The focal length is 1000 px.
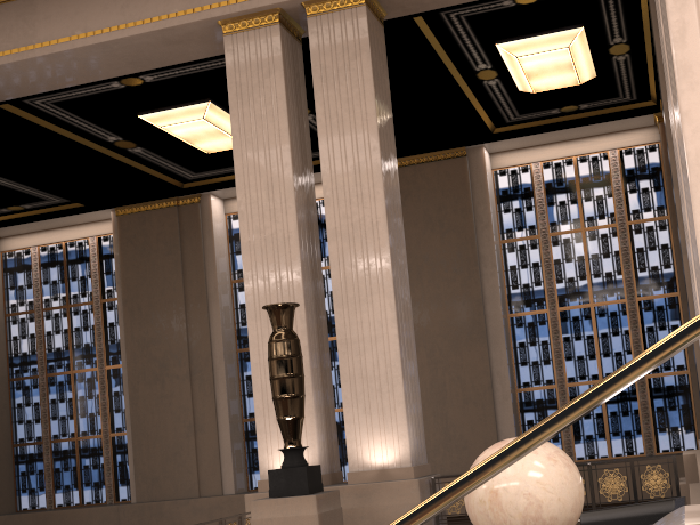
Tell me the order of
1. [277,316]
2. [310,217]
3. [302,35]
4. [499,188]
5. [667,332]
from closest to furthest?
[277,316]
[310,217]
[302,35]
[667,332]
[499,188]

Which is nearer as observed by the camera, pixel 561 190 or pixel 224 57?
pixel 224 57

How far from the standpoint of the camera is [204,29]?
39.6 ft

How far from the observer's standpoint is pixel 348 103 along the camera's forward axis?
11.3 metres

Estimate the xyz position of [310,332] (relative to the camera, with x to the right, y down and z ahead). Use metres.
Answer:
(-0.43, 0.78, 11.17)

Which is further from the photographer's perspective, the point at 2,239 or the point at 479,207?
the point at 2,239

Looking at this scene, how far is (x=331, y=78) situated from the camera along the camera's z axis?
1139 centimetres

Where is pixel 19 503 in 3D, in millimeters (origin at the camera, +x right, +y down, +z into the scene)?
(-6658, 4878, 20393)

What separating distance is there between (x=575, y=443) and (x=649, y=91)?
6.00 meters

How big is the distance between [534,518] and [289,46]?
29.0 feet

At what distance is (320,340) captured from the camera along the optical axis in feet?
37.5

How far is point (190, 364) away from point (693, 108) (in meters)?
15.9

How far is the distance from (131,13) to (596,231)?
29.5 feet

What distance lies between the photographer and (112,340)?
66.4 ft

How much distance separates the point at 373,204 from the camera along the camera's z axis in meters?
11.0

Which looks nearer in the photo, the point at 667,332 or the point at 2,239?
the point at 667,332

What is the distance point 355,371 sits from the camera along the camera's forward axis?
35.5ft

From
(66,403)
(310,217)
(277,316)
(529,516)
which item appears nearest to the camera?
(529,516)

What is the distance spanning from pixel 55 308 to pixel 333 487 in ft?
39.1

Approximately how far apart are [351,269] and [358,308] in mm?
435

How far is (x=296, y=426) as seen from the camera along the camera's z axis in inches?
375

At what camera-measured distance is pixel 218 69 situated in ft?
45.1

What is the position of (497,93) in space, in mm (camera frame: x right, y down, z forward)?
(2276, -2594, 15567)
